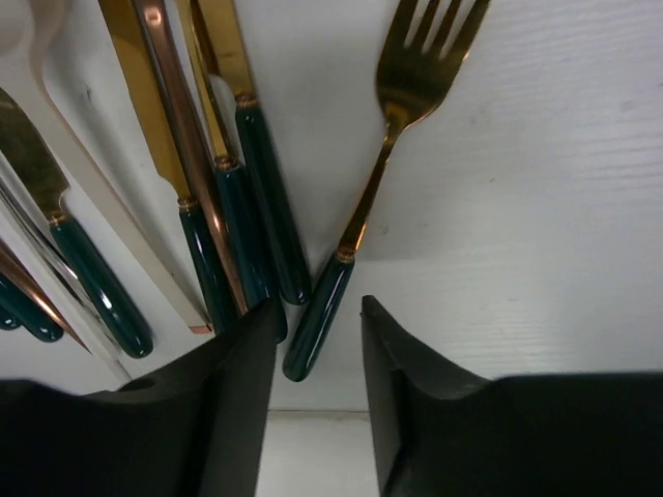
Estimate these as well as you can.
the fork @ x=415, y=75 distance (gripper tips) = 83 millimeters
